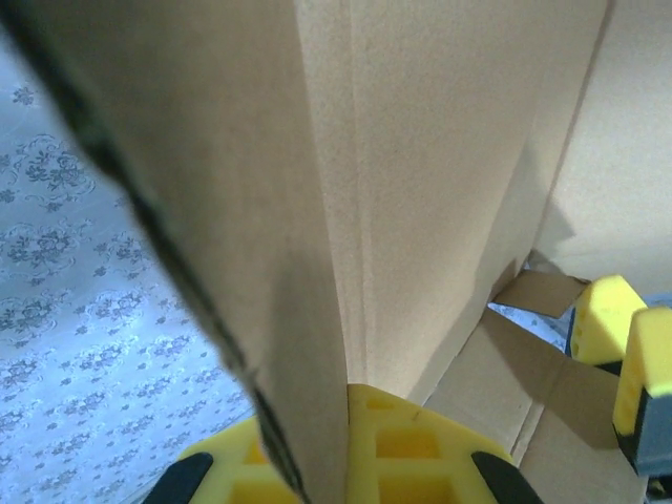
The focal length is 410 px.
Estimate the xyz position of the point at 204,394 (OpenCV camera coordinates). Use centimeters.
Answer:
(-22.0, 23.4, 67.5)

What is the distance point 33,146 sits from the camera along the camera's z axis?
1.048 feet

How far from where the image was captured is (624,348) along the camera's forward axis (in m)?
0.238

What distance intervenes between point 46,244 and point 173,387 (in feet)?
1.067

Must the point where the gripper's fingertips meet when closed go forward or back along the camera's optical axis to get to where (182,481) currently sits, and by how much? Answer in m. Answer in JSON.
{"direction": "back", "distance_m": 0.034}

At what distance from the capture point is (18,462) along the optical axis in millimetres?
533

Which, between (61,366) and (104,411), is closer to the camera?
(61,366)

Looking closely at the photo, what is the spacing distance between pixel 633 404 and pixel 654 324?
3.9 centimetres

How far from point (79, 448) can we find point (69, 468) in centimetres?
4.6

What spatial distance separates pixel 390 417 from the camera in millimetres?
75

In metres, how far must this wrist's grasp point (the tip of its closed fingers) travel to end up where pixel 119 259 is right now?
0.407

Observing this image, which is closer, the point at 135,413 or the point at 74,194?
the point at 74,194

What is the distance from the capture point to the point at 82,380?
0.506 m

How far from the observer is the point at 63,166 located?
34.1 cm

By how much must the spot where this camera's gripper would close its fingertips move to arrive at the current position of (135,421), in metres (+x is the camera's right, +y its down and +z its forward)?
(-0.307, 0.221, 0.524)

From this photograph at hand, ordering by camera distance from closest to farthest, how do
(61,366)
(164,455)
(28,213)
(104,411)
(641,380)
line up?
(641,380) < (28,213) < (61,366) < (104,411) < (164,455)

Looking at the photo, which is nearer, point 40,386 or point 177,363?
point 40,386

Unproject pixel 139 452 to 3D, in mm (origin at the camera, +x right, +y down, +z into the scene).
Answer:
(-328, 330, 672)

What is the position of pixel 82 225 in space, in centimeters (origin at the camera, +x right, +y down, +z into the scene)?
(-23.9, -2.6, 38.2)

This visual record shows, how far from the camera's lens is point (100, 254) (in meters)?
0.411

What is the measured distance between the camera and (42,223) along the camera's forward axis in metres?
0.360

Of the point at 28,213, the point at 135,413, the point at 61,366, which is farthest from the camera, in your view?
the point at 135,413

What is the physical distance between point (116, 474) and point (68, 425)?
192 millimetres

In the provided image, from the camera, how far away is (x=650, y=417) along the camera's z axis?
0.180 meters

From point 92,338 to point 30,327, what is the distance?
67 millimetres

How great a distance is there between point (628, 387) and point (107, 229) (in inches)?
16.79

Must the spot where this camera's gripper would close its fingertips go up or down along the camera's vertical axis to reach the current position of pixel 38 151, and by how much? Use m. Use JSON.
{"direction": "up", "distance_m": 0.116}
